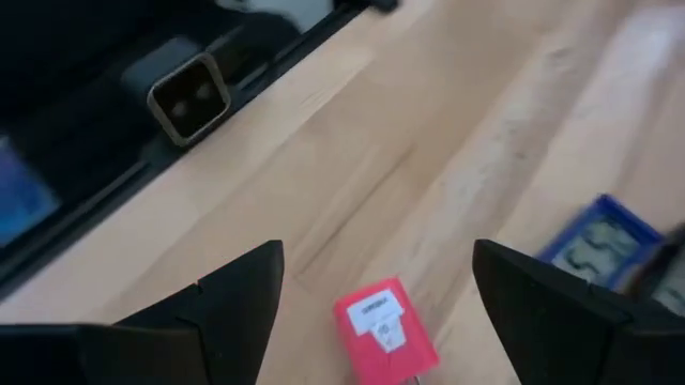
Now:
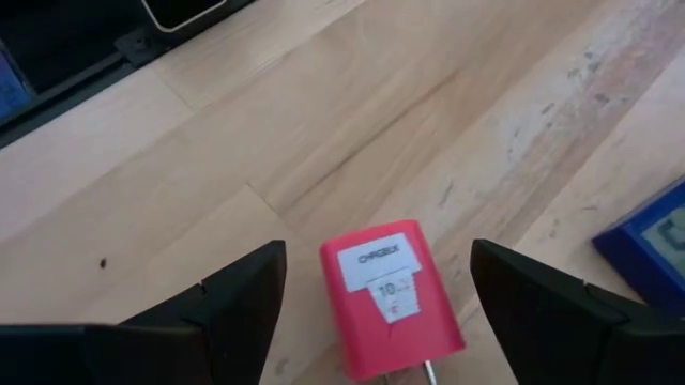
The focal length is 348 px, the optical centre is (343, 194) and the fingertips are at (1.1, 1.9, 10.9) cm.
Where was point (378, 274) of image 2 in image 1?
[376, 320]
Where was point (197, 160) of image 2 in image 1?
[223, 244]
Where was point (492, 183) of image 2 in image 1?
[448, 235]
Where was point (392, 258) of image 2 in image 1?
[383, 307]
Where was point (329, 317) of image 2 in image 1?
[343, 353]
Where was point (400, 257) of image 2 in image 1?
[389, 305]
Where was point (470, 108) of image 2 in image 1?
[425, 176]
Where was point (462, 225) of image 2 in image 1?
[430, 270]
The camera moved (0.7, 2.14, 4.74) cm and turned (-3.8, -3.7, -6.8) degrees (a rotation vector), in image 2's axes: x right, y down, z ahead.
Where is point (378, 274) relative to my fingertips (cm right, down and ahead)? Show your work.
Match in image 1: (376, 320)
Lens distortion: small
Without the rotation = (376, 320) rotated by (3.8, 3.7, 6.8) degrees = (384, 300)
Parallax in y = 300 - 274 = 26 px
Pixels from centre = 300 - 194 = 106 px
Depth = (focal length * move down - pixels from centre * move ahead) / parallax = (348 * 2.14 - 106 * 4.74) / 26 = (744.72 - 502.44) / 26 = 242.28 / 26 = 9.3 cm
Right of the camera = (x - centre x) * depth / focal length = (378 - 343) * 9.3 / 348 = 0.9 cm
Down from the camera = (y - centre y) * depth / focal length = (274 - 194) * 9.3 / 348 = 2.1 cm
From the fingertips = (right, down, depth) - fingertips = (0.9, 2.1, 9.3) - (1.1, 1.9, 10.9) = (-0.2, 0.2, -1.6) cm
If I closed now, would that point be between the fingertips? yes
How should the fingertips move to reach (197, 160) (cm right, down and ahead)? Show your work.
Match in image 1: (223, 244)
Lens distortion: small
Without the rotation = (223, 244) rotated by (3.8, 3.7, 6.8) degrees = (245, 207)
Parallax in x = 245 - 197 = 48 px
Pixels from centre = 245 - 343 = -98 px
Depth = (focal length * move right - pixels from centre * move ahead) / parallax = (348 * 0.7 - (-98) * 4.74) / 48 = (243.6 - (-464.52)) / 48 = 708.12 / 48 = 14.8 cm
Right of the camera = (x - centre x) * depth / focal length = (197 - 343) * 14.8 / 348 = -6.2 cm
Down from the camera = (y - centre y) * depth / focal length = (160 - 194) * 14.8 / 348 = -1.4 cm
From the fingertips = (right, down, depth) - fingertips = (-6.2, -1.4, 14.8) - (1.1, 1.9, 10.9) = (-7.3, -3.3, 3.9) cm
If I closed now, would that point be between the fingertips? no
